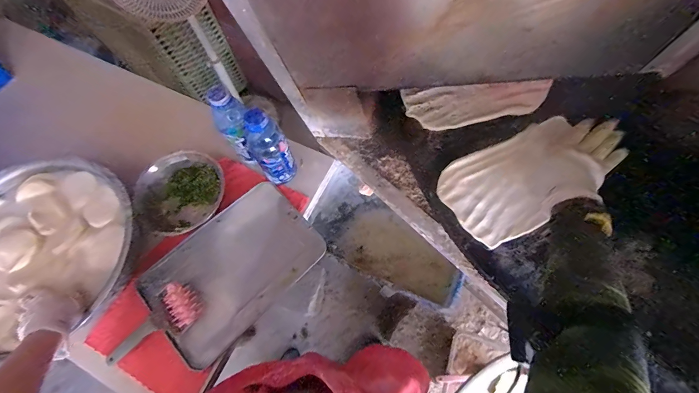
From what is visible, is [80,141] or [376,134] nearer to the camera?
[376,134]

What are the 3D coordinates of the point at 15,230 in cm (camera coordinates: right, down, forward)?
(-64.4, 6.5, 61.3)

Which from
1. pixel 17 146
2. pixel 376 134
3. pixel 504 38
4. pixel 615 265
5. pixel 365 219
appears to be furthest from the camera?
pixel 17 146

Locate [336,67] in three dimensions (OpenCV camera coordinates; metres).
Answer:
(-0.018, -0.179, 0.440)

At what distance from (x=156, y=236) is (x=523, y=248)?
692 mm

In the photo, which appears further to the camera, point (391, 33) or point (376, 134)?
point (376, 134)

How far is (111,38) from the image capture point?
1.443 m

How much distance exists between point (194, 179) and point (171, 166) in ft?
0.176

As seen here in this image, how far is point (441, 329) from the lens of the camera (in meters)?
1.096

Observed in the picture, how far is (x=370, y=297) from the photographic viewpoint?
50.23 inches

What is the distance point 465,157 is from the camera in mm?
525

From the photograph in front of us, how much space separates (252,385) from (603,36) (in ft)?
2.069

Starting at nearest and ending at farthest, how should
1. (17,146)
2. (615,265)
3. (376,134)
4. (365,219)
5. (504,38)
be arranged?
(504,38) < (615,265) < (376,134) < (365,219) < (17,146)

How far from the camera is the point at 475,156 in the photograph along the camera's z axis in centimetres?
52.2

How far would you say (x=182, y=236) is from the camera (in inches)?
26.38

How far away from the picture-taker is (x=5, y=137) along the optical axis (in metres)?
1.181

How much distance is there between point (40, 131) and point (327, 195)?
115.4cm

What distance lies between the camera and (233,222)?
68.6 cm

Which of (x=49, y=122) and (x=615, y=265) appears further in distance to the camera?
(x=49, y=122)

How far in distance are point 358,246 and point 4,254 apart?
2.477 ft

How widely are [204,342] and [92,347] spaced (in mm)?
236

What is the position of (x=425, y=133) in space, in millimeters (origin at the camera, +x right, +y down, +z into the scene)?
(132, -110, 555)

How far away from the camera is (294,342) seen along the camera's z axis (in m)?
1.280
